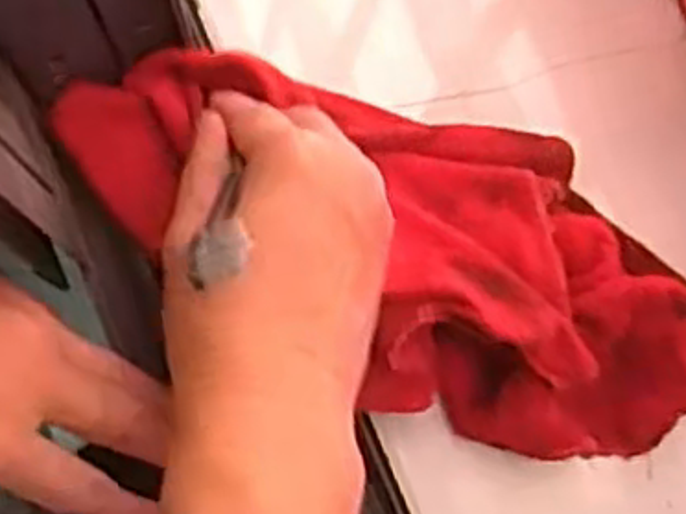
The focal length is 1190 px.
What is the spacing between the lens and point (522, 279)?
431 millimetres

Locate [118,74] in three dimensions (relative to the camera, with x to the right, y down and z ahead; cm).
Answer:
(-8.3, -6.7, 43.4)

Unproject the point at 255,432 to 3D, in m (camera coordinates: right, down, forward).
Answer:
(-0.024, 0.049, 0.331)

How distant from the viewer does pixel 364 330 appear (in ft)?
1.214

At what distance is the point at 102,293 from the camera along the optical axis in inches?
16.97

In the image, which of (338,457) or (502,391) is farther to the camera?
(502,391)

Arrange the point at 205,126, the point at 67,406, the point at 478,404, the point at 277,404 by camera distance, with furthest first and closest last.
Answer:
the point at 478,404, the point at 205,126, the point at 67,406, the point at 277,404

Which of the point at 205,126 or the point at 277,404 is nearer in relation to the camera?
the point at 277,404

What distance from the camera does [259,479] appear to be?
0.324 m

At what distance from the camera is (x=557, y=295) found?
17.13 inches

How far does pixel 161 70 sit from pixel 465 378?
16.4 centimetres

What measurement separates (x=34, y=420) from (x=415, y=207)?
6.30 inches

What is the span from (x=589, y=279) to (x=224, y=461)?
18.1cm

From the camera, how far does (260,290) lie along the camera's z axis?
34.8 cm

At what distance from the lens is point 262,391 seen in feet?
1.108

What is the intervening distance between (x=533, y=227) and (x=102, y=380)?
16.7cm

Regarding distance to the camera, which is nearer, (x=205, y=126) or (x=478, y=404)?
(x=205, y=126)

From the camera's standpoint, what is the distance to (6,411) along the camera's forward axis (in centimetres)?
35.7

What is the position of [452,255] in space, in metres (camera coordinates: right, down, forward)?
(0.040, -0.001, 0.434)

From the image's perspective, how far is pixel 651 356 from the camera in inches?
17.98

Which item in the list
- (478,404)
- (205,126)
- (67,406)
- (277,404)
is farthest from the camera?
(478,404)

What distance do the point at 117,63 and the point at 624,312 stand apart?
8.23 inches

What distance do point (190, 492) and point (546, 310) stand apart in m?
0.160
